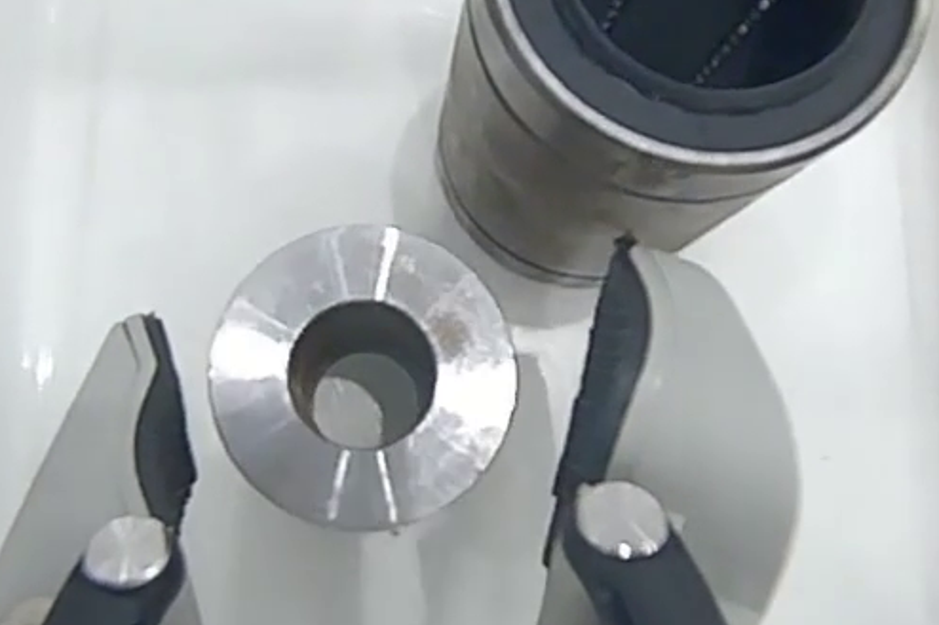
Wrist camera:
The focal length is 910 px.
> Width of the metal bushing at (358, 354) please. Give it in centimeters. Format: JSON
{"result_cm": 3.8}
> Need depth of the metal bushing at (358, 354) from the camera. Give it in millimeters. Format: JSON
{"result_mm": 122}
